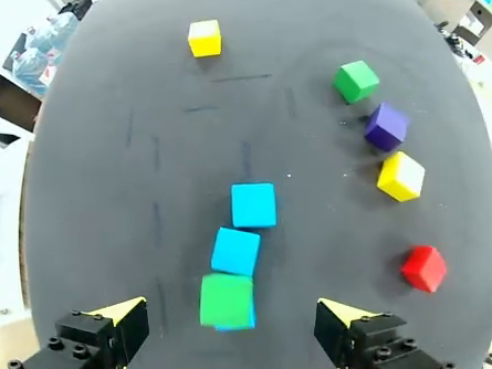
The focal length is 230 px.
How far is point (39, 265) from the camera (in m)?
0.212
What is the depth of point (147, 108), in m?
0.212
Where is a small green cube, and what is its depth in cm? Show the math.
Position in the image: (228, 298)
Edge pixels: (200, 301), (252, 301)
Size in pixels = 252 - 200 = 52 px
Real size ~ 3.1 cm
Distance = focal length * real size / size in pixels = 230 * 3.1 / 52 = 13.7 cm
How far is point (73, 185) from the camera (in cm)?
21.5
